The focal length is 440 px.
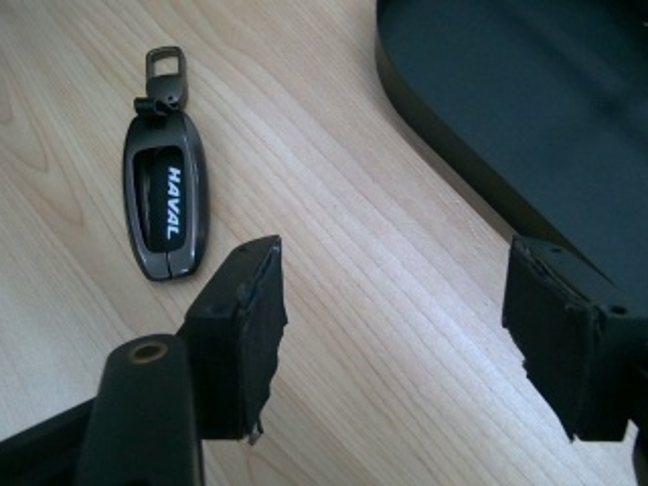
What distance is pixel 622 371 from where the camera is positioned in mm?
65

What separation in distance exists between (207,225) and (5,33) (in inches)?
7.17

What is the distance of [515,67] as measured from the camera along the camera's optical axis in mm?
244

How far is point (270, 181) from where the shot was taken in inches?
9.29

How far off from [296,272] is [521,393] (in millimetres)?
121

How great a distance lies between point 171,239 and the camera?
217mm

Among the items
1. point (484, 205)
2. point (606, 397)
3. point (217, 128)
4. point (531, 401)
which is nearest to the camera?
point (606, 397)

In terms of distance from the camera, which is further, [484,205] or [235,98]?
[235,98]

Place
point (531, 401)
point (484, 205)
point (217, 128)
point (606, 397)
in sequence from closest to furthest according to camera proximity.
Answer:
point (606, 397) → point (531, 401) → point (484, 205) → point (217, 128)

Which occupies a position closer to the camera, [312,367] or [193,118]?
[312,367]

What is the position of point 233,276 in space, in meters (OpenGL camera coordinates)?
(-0.016, -0.006, -0.082)

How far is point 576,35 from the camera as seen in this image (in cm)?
24.7

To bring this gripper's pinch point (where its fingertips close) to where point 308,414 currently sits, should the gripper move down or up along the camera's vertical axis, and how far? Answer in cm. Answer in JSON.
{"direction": "down", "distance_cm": 7.2}

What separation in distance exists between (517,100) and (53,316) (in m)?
0.267

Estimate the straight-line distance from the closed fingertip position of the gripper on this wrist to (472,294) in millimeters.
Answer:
116

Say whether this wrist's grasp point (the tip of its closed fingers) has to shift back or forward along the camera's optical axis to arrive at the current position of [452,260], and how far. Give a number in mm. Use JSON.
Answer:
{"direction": "forward", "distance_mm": 106}

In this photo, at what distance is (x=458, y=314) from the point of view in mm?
209

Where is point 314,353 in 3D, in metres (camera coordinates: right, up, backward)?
(-0.004, -0.052, -0.210)

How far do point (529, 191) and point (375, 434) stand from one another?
144 millimetres

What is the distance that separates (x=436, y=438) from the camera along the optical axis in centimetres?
19.5

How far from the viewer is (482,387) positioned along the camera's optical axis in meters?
0.199

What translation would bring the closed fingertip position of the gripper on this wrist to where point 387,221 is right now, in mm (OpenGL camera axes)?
(16, 17, -114)

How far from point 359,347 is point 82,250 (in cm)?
14.9

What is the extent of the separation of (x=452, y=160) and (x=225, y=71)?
13.9cm

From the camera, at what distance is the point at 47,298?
227mm

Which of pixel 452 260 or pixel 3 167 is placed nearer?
pixel 452 260

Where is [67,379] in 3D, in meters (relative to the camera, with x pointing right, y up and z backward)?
(-0.120, -0.064, -0.215)
